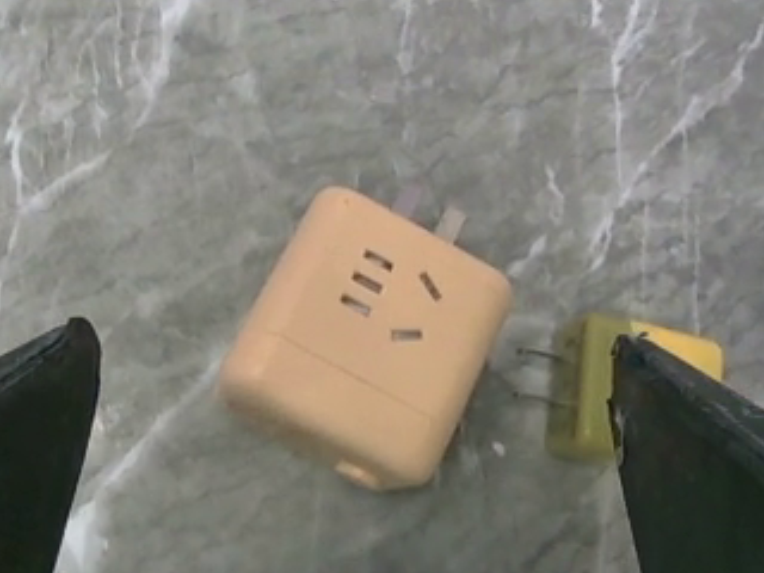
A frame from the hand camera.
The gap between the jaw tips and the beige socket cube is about 71 mm.
